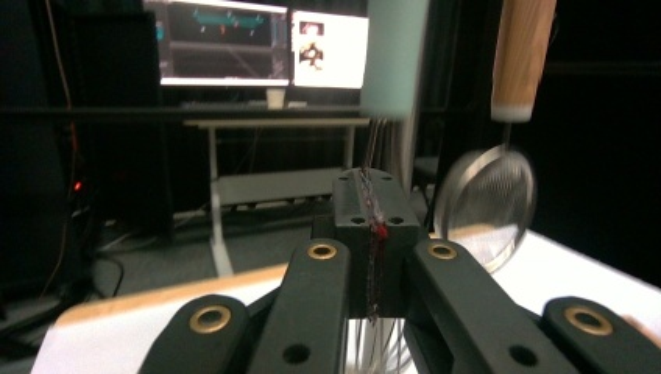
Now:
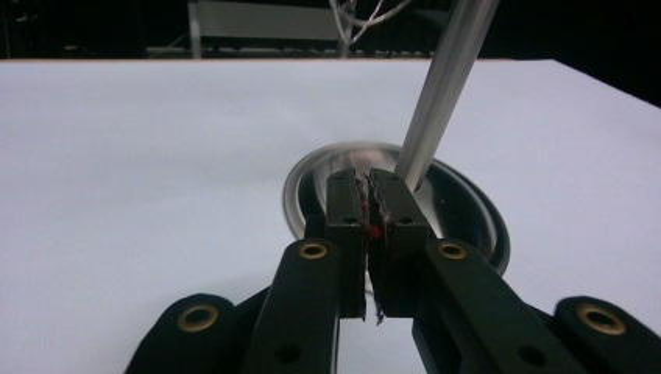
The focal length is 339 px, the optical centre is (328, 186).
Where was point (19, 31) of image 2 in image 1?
[74, 226]
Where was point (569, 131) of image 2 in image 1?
hidden
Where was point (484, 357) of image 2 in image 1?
on the gripper
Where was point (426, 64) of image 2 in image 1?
hidden
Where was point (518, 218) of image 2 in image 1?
out of view
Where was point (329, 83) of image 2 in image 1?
hidden
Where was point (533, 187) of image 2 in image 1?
out of view
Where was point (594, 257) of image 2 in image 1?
out of view
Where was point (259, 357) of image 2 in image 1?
on the gripper
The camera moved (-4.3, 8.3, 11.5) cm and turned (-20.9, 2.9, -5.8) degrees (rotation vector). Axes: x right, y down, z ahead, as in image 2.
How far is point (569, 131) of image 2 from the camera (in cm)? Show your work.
Same point in image 1: hidden, so can't triangulate
Estimated depth ≈ 36.7 cm
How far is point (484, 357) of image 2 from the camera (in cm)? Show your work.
Same point in image 1: it moves with the camera, so can't triangulate
Estimated depth ≈ 4.9 cm
